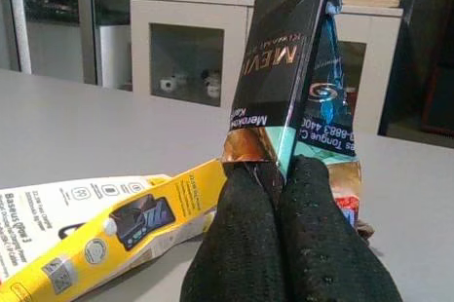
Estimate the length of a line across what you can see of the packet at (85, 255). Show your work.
Physical span ~ 3.5 cm
Edges: (72, 232), (101, 284)
Span in pixels = sqrt((101 - 72)**2 + (284 - 232)**2) = 60 px
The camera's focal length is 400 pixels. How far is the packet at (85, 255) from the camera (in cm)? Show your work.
Depth = focal length * physical span / span in pixels = 400 * 3.5 / 60 = 23.3 cm
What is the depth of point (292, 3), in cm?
11.6
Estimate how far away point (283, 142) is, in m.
0.10
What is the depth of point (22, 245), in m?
0.24
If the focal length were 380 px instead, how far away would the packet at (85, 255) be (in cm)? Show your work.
Depth = focal length * physical span / span in pixels = 380 * 3.5 / 60 = 22.2 cm
